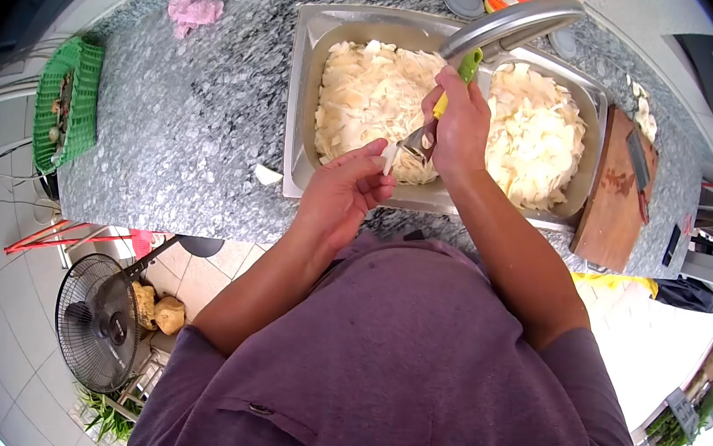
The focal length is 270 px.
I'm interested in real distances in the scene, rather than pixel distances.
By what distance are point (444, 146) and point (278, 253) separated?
221 mm

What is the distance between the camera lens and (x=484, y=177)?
0.902ft

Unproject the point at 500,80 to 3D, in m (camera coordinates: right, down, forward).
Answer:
(0.315, -0.326, 0.477)

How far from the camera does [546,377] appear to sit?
0.536 feet

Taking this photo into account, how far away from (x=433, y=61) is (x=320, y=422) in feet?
2.236

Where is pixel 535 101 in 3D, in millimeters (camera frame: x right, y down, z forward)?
(384, -274, 448)

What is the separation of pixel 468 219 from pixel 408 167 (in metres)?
0.294

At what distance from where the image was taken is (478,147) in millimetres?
269

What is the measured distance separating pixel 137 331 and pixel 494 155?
1.239 metres

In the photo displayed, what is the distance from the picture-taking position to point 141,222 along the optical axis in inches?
21.49

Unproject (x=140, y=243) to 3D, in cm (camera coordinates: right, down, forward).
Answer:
(-134.2, 9.2, 127.4)

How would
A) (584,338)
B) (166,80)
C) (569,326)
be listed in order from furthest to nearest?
(166,80), (569,326), (584,338)

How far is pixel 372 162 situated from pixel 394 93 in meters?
0.313

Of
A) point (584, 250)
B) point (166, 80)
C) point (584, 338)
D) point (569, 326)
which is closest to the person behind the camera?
point (584, 338)

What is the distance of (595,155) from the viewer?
1.550ft

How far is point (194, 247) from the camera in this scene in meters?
1.387

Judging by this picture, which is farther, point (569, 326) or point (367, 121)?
point (367, 121)

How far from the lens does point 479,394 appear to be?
0.162m

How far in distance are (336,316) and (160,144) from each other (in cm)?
56.8

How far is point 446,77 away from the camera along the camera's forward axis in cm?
26.0

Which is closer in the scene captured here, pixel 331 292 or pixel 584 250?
pixel 331 292

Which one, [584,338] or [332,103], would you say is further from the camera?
[332,103]

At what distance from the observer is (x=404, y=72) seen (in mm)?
539
